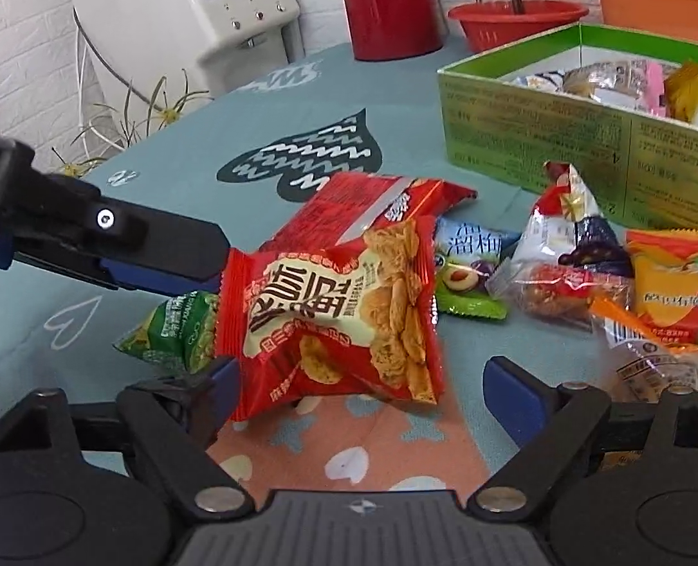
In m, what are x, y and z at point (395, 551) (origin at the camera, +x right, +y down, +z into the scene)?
(0.005, 0.032, 0.050)

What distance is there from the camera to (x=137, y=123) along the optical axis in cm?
88.4

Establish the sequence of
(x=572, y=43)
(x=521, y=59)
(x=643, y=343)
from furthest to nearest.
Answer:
(x=572, y=43), (x=521, y=59), (x=643, y=343)

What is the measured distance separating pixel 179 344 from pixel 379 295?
90 millimetres

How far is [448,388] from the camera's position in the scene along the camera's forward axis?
0.607 ft

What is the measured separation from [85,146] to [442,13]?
850mm

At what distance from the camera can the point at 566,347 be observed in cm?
18.5

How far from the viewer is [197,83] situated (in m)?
0.732

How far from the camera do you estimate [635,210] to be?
0.223m

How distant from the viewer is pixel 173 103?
0.787 meters

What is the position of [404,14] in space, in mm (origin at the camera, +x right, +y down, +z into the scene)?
(76, -370, 586)

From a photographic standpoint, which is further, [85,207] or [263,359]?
[263,359]

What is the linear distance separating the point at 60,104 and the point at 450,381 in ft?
3.656

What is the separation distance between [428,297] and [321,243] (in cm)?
8.3

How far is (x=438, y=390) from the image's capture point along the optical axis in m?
0.170

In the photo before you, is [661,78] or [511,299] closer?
[511,299]

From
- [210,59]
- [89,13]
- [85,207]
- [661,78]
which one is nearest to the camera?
[85,207]

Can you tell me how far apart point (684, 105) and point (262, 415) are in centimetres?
27.7

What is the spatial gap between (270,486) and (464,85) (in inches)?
9.72

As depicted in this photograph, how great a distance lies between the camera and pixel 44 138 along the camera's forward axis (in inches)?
35.86

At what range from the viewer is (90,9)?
76.6cm

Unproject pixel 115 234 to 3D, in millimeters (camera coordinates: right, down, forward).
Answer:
(-65, -12, 122)
